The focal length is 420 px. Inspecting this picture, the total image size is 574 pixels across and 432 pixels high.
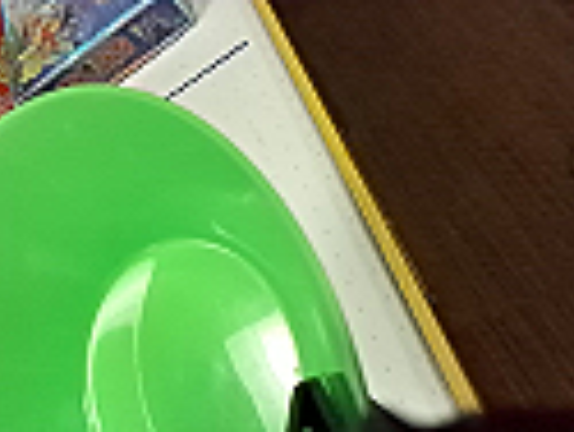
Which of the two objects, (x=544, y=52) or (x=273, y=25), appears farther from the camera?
(x=544, y=52)

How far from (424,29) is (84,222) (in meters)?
1.275

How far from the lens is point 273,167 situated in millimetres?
419

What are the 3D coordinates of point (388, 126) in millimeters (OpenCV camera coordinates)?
(284, -255, 1197)

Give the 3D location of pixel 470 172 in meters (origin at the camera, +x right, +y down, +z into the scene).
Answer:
(0.458, -0.110, 1.072)

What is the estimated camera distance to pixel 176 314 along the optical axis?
0.170 m

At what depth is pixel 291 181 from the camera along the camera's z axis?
0.407m

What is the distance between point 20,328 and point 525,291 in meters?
1.031

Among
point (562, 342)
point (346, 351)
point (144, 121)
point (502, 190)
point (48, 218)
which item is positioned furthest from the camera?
point (502, 190)

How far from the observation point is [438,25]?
1.203m

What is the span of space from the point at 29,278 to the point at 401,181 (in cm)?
106.6

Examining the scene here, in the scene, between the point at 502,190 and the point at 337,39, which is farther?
the point at 337,39

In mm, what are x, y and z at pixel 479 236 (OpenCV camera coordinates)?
(460, 50, 1027)

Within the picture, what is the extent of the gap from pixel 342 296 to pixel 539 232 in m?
0.813

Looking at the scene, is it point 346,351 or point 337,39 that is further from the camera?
point 337,39

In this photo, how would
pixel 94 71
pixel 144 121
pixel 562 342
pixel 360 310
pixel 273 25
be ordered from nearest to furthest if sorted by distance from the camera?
pixel 144 121, pixel 360 310, pixel 273 25, pixel 94 71, pixel 562 342

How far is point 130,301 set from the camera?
181 millimetres

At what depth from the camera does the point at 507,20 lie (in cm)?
112.3

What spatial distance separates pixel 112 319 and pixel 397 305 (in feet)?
0.766

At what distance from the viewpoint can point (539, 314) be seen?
0.943 metres

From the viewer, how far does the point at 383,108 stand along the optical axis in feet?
3.990

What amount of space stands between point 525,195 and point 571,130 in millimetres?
178

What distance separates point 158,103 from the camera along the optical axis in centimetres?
12.1
